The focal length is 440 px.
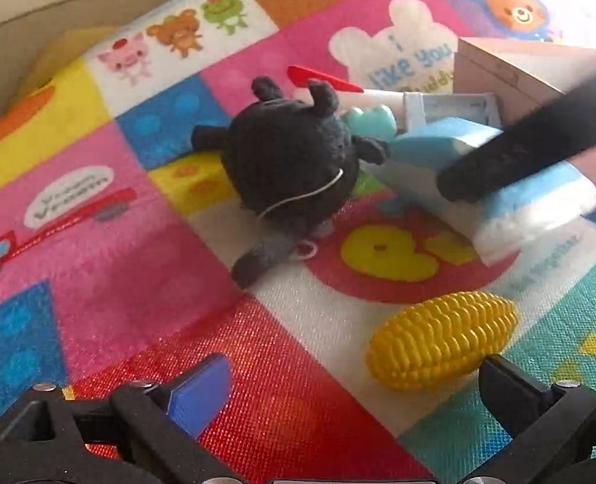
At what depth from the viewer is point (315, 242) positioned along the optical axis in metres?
0.242

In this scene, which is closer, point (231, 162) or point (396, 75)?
point (231, 162)

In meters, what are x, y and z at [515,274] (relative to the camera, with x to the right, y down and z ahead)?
(0.108, 0.016, 0.203)

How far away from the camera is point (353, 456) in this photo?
0.134 metres

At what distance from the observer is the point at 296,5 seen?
1.456 ft

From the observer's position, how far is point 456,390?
15.0 centimetres

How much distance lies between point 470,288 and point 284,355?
0.093m

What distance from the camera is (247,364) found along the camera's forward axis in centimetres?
17.4

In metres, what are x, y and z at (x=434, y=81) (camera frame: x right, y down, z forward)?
(0.140, -0.170, 0.431)

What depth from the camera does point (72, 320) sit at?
211 millimetres

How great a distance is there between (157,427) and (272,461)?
0.221ft

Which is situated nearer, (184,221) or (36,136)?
(184,221)

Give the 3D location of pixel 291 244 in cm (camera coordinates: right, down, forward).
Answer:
(-0.3, 0.1, 22.5)

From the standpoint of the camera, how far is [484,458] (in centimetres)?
12.6

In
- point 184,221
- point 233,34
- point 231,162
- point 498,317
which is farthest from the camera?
point 233,34

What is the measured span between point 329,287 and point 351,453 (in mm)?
89

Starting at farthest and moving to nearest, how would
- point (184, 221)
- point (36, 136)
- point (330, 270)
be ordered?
1. point (36, 136)
2. point (184, 221)
3. point (330, 270)

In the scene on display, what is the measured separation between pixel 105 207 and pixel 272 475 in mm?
243

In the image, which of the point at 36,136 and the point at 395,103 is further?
the point at 36,136

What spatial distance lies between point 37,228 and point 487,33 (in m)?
0.504

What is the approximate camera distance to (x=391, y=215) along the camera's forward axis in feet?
0.844

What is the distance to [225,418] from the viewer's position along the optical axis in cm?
15.2

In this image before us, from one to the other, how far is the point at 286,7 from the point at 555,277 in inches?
15.67
